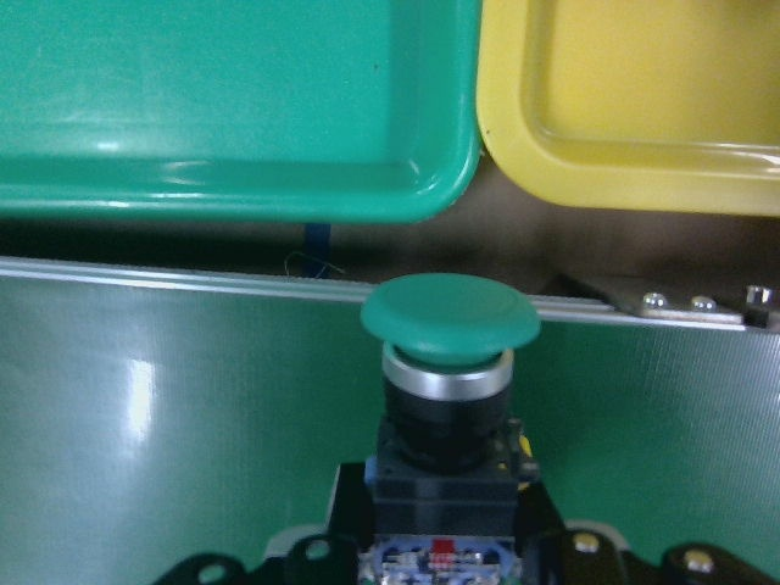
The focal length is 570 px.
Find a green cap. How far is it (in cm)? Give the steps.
Location: (447, 319)
Edge pixels: (362, 319), (539, 319)
Apparent span = 539 − 362 = 177 px
Actual span ≈ 4.0 cm
Distance from the camera = focal length × actual span ÷ apparent span = 570 × 4.0 ÷ 177 = 12.9 cm
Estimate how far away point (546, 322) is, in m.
0.16
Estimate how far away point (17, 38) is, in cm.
21.1
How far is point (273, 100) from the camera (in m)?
0.21
